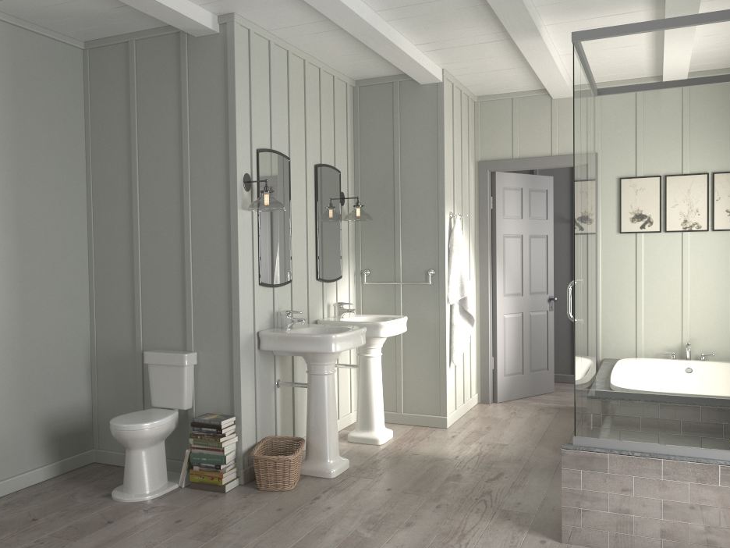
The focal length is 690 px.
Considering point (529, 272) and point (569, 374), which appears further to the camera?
point (569, 374)

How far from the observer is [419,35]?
14.8ft

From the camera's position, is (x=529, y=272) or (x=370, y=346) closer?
(x=370, y=346)

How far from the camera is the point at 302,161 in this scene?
481 centimetres

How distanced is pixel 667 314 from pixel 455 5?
6.87 feet

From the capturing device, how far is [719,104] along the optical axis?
3.00 m

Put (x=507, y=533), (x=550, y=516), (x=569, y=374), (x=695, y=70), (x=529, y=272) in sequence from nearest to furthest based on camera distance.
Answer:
(x=695, y=70) → (x=507, y=533) → (x=550, y=516) → (x=529, y=272) → (x=569, y=374)

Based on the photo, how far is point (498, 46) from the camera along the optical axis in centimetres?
480

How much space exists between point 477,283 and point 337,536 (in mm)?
3437

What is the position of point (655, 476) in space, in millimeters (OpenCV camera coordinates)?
(1275, 891, 3094)

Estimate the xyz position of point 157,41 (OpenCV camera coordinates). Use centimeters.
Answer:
(-129, -144, 423)

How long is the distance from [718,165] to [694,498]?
1.43 m

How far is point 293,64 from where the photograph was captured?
469 cm

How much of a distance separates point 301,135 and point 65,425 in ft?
8.13

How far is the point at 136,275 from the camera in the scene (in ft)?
14.2

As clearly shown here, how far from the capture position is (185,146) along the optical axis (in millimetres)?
4159

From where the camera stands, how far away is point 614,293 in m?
3.18

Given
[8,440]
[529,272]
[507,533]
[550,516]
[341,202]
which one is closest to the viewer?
[507,533]

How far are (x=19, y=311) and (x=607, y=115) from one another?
3.37 m

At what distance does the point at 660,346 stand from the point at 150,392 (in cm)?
297

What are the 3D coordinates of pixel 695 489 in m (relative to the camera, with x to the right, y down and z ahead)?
(1.42, 0.93, 3.04)

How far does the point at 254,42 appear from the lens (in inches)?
166

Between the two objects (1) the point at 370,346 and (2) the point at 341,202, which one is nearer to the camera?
(1) the point at 370,346
